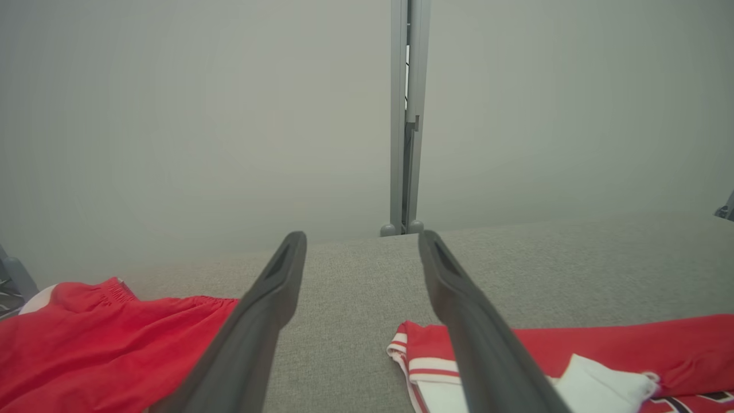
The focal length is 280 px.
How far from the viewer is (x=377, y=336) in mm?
248

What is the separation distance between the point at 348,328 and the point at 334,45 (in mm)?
518

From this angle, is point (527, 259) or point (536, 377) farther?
point (527, 259)

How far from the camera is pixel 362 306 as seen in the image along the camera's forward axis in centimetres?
28.3

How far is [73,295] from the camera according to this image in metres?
0.256

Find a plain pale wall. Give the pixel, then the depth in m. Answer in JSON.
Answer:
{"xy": [172, 115], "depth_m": 0.559}

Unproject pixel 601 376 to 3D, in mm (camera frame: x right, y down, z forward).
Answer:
(144, 96, 167)

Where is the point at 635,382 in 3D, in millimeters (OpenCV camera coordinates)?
(161, 98, 161)

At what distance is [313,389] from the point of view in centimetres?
20.7

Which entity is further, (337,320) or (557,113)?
(557,113)

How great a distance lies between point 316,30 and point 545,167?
61.3cm

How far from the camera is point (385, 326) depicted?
0.849 ft

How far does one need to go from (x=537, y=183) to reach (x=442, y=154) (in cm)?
26.9

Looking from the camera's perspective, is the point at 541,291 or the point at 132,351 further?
the point at 541,291

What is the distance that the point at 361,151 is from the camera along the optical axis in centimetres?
63.3

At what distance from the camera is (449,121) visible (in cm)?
63.3

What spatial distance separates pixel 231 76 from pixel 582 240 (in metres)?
0.662

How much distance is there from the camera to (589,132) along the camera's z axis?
2.192 feet
